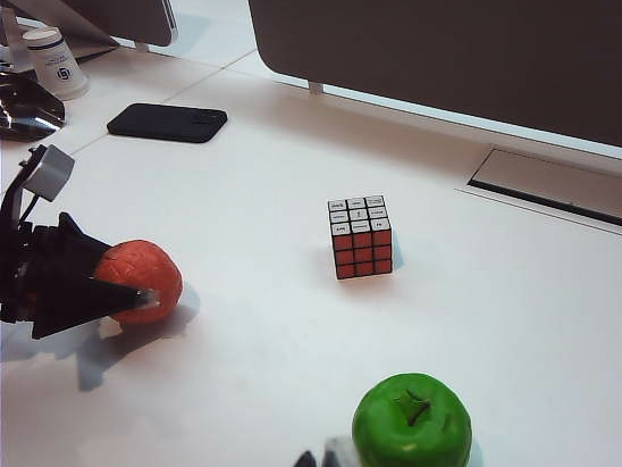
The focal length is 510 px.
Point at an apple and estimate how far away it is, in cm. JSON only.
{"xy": [411, 435], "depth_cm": 32.5}
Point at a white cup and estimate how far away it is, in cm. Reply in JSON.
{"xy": [56, 59], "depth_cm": 81.8}
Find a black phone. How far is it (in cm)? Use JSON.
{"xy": [166, 122], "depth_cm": 76.3}
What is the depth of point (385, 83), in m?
0.754
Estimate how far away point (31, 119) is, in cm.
75.6
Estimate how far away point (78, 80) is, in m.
0.859
